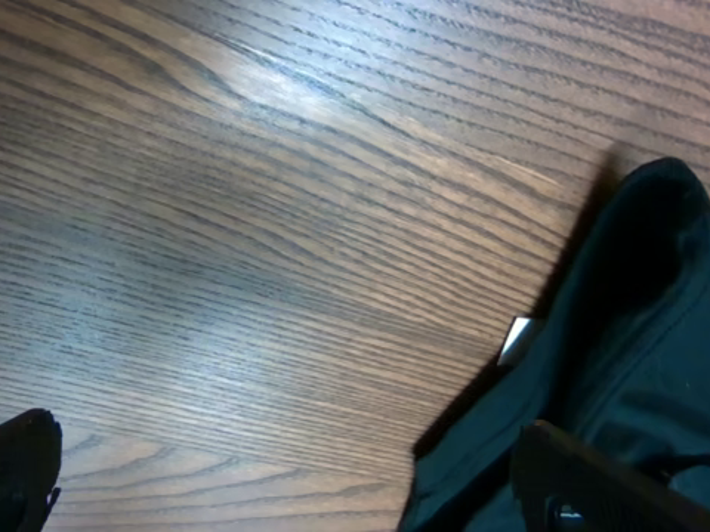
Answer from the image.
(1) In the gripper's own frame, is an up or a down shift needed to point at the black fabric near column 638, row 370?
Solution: down
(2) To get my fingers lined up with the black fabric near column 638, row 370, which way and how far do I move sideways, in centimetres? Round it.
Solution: 16 right
